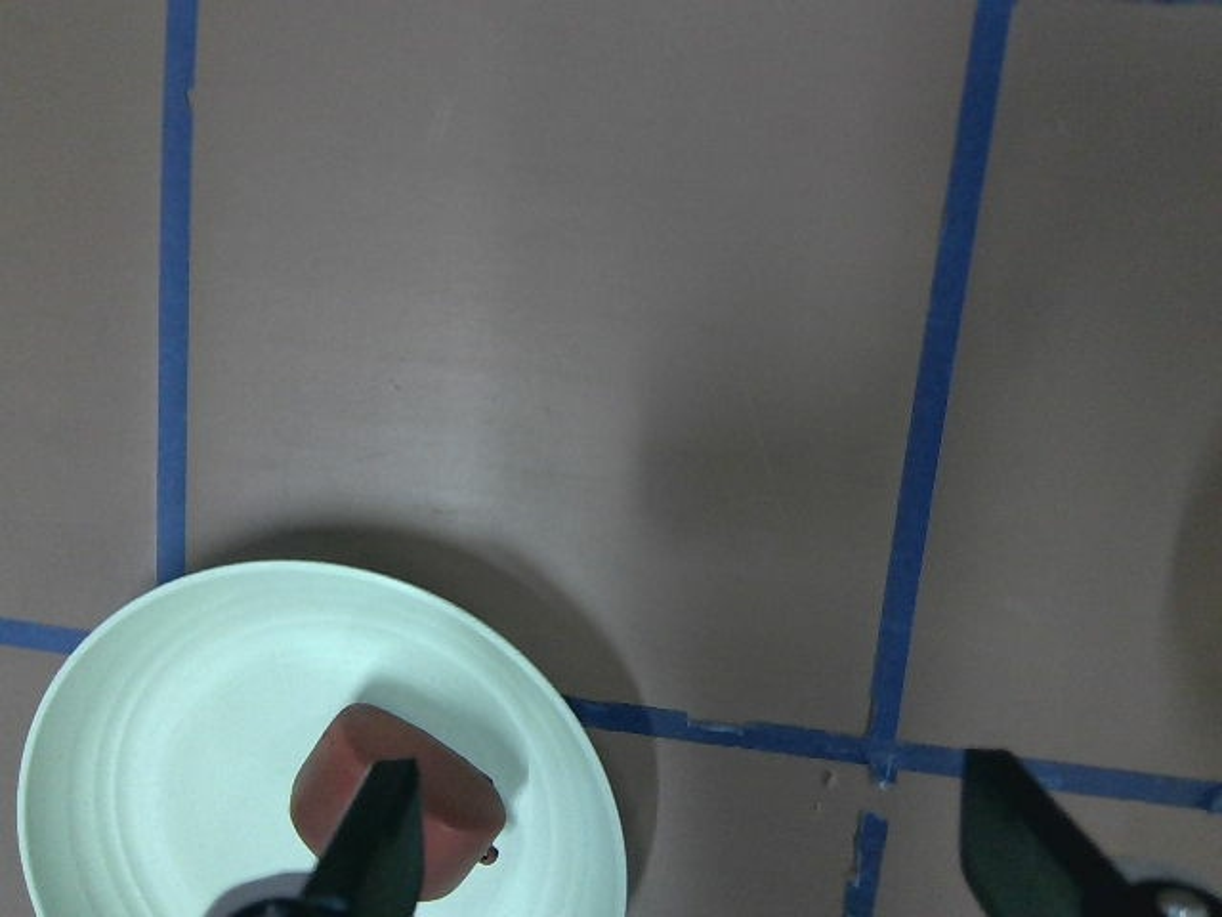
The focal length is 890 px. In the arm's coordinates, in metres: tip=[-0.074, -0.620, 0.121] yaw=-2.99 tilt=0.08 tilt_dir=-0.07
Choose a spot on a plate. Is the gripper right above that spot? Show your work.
Plate: at (180, 721)
Spot straight below the gripper: (688, 603)
Gap right in the picture ≈ -0.172 m
Gap up in the picture ≈ -0.039 m
Picture right, in the arm's axes = (cos(yaw), sin(yaw)) = (cos(-2.99), sin(-2.99)) = (-0.989, -0.151)
Picture up, in the arm's axes = (-sin(yaw), cos(yaw)) = (0.151, -0.989)
Move = gap right × picture right + gap up × picture up = -0.172 × (-0.989, -0.151) + (-0.039) × (0.151, -0.989) = (0.164, 0.065) m
New position = tip + move = (-0.074, -0.620) + (0.164, 0.065) = (0.090, -0.555) m
Length of the move = √(0.164² + 0.065²) = 0.176 m
Lined up (within 0.02 m)? 0.176 ≥ 0.02, so no
